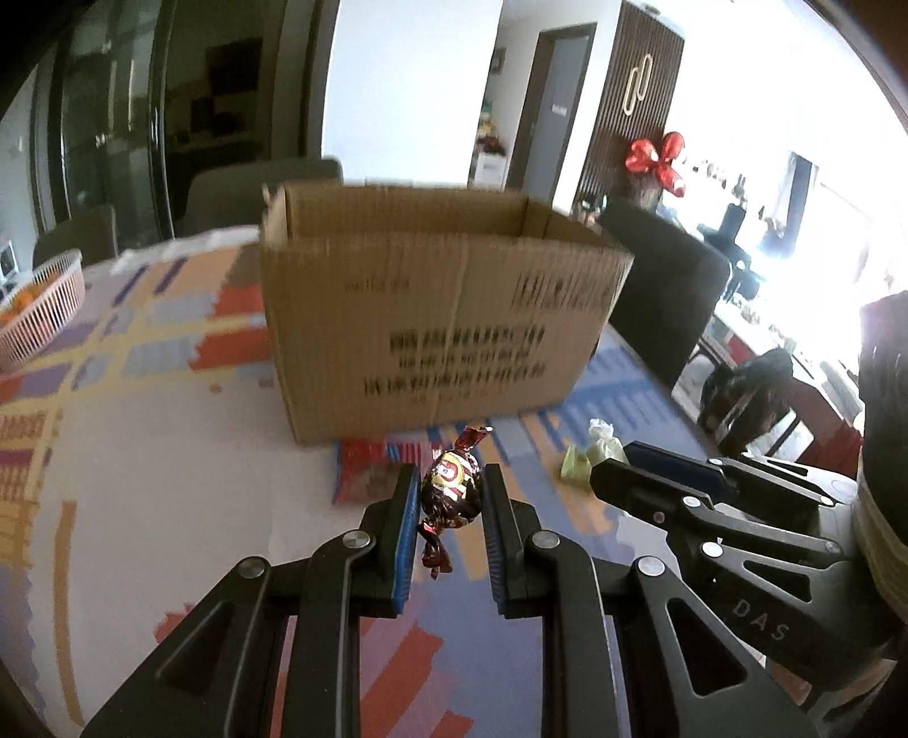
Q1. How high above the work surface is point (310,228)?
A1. 110 millimetres.

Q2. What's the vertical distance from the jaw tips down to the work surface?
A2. 98 millimetres.

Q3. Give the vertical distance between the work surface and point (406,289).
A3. 125 millimetres.

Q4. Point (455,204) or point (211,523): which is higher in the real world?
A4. Point (455,204).

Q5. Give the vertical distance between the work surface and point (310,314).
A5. 115 millimetres.

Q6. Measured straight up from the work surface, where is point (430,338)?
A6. 91 millimetres.

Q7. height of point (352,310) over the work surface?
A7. 115 millimetres.

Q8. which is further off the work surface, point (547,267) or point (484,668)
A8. Point (547,267).

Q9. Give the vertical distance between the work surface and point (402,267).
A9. 137 millimetres.

